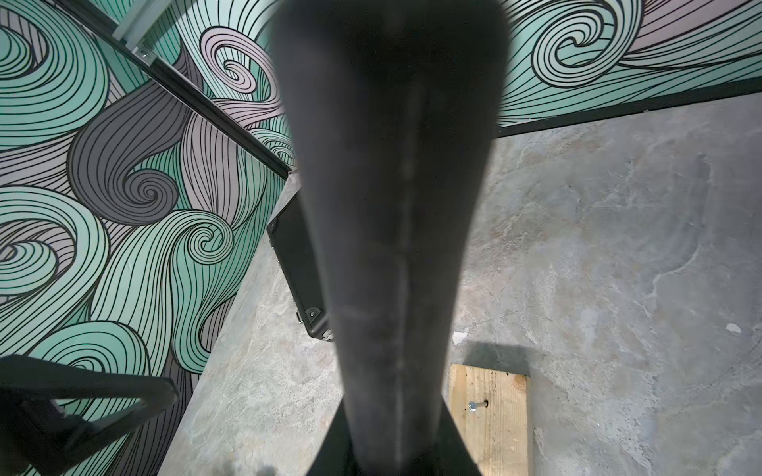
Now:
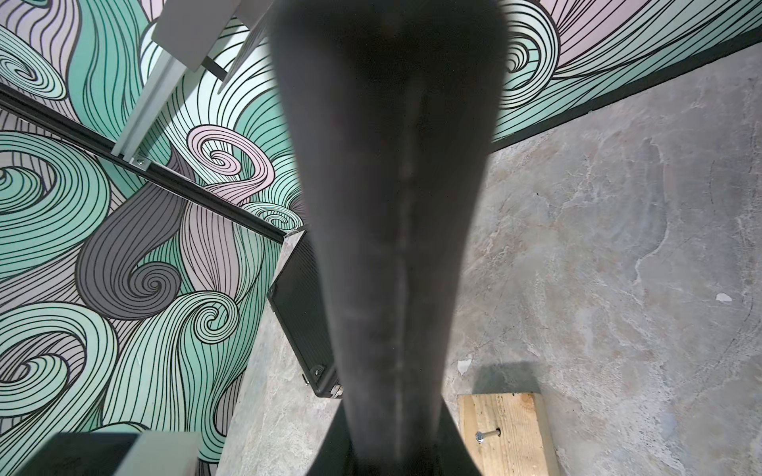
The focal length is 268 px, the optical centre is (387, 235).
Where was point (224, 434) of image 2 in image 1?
[208, 351]
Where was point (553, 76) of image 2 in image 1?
[619, 62]
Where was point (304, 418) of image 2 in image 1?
[290, 352]
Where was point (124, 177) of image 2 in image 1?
[124, 67]
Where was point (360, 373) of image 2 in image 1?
on the gripper
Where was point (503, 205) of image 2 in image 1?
[530, 190]
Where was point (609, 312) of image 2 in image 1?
[615, 318]
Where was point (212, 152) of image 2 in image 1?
[226, 62]
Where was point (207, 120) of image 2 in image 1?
[227, 22]
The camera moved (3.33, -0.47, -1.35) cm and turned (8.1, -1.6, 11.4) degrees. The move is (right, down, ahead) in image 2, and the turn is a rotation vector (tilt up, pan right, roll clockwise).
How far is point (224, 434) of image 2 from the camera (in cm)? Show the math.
Same point in image 1: (208, 351)
Lens distortion: small, but non-square pixels can throw off triangulation
Depth by eye ≈ 64.3 cm
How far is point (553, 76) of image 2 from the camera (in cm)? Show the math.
Same point in image 1: (619, 62)
Lens distortion: small, but non-square pixels can throw off triangulation
Depth by eye ≈ 38.8 cm
